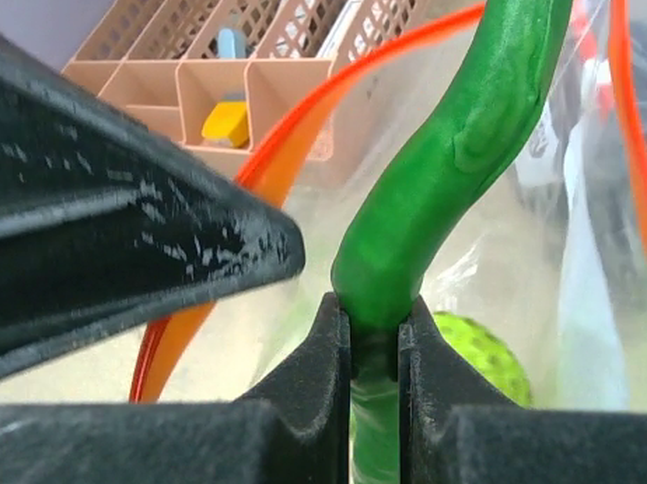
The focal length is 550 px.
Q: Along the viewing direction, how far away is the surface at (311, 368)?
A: 9.4 cm
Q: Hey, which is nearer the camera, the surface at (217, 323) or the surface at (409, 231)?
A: The surface at (409, 231)
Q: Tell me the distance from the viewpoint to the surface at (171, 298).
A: 10.9 cm
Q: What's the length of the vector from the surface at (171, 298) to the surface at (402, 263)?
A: 4.5 cm
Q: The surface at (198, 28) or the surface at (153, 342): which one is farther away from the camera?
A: The surface at (198, 28)
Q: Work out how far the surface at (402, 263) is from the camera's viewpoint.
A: 10.9 cm
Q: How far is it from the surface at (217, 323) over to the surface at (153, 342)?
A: 34.5 cm
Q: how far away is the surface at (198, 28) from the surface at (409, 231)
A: 58.7 cm
